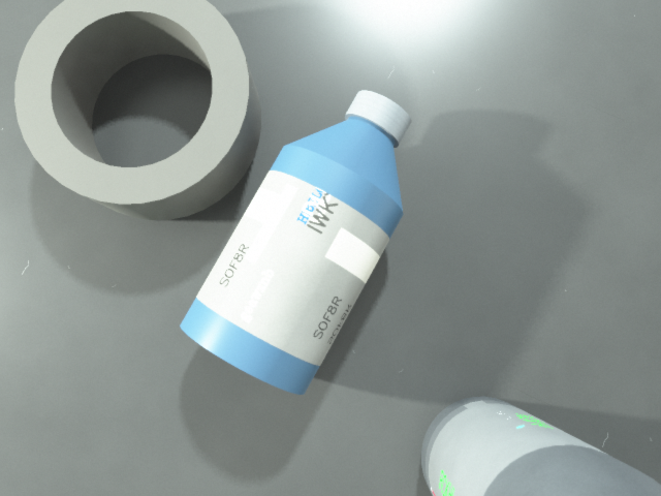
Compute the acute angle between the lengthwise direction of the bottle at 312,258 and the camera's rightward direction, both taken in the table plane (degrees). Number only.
61
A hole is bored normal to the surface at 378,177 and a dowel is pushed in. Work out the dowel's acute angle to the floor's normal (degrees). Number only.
47
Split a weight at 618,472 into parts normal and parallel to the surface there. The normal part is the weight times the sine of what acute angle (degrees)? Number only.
25
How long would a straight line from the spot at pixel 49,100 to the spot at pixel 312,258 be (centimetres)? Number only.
14.7
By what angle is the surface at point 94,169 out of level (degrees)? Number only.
0
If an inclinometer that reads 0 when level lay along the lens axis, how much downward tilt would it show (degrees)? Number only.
84
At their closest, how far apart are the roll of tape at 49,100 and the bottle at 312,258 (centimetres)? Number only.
1.9
